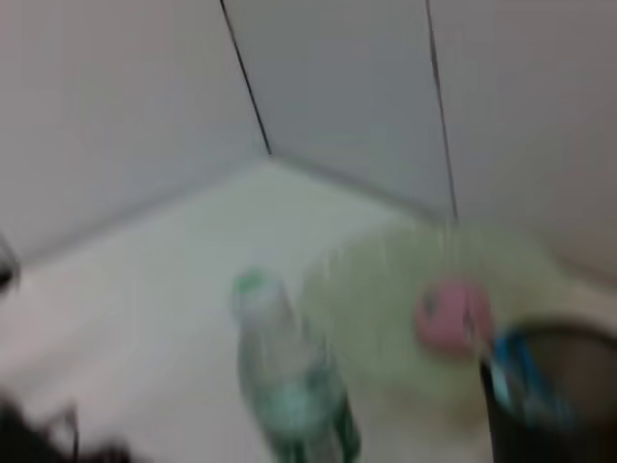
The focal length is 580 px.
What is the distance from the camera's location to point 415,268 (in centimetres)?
53.9

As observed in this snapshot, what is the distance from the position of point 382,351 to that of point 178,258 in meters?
0.336

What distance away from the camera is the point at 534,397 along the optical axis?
1.005 ft

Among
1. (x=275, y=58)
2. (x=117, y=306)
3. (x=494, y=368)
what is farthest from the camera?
(x=275, y=58)

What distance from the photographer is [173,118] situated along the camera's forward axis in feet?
2.779

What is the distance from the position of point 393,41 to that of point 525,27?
0.154 meters

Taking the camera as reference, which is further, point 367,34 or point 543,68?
point 367,34

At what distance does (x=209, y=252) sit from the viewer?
0.708 m

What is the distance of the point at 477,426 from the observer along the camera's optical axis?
0.409m

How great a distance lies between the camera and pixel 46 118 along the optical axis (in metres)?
0.761

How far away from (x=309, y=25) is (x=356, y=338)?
1.217 ft

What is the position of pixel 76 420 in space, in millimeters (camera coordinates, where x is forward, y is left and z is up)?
(515, 208, -163)

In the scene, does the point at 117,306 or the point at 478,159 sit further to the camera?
the point at 117,306

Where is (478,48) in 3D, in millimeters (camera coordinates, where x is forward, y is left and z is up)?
(487, -135, 153)

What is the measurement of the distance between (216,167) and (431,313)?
0.539 m

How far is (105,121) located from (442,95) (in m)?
0.475

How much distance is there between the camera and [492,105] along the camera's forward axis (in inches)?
20.01

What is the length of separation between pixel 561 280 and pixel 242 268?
0.331 metres

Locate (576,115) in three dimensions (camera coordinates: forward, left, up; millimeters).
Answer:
(445, -197, 89)

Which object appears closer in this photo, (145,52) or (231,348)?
(231,348)

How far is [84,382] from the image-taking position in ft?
1.818

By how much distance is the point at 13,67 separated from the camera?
2.353 ft

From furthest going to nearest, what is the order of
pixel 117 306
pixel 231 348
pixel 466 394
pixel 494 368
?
pixel 117 306, pixel 231 348, pixel 466 394, pixel 494 368
